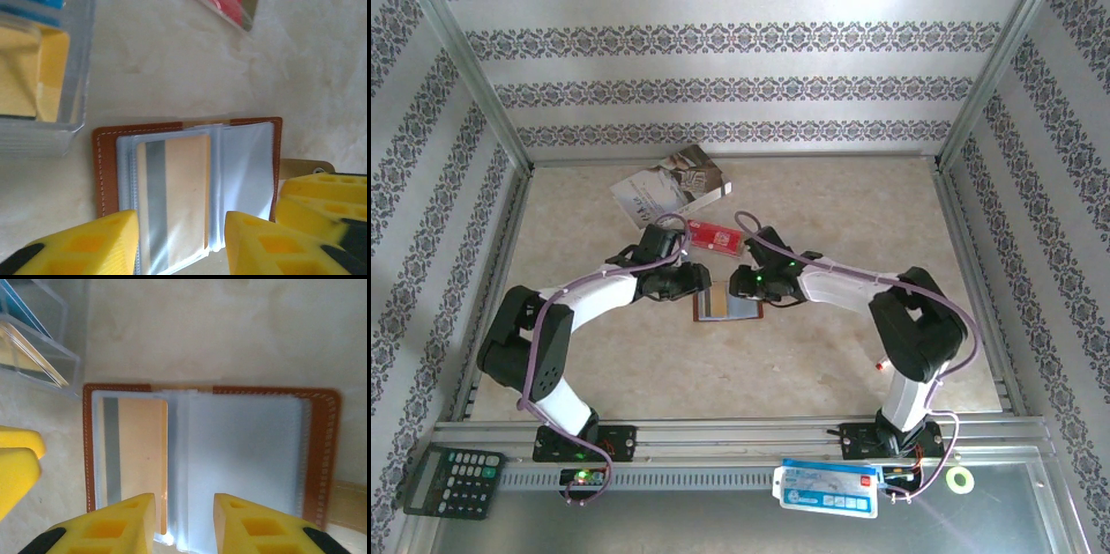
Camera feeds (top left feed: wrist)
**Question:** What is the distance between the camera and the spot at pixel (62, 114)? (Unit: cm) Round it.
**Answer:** About 9 centimeters.

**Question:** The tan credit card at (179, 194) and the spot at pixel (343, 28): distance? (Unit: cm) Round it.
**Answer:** About 28 centimeters.

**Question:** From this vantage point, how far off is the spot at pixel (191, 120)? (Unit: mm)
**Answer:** About 156 millimeters.

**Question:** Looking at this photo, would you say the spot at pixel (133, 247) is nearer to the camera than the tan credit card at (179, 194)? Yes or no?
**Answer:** Yes.

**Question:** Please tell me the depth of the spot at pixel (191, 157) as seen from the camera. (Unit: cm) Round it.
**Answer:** About 15 centimeters.

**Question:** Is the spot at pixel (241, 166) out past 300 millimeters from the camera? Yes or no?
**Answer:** No.

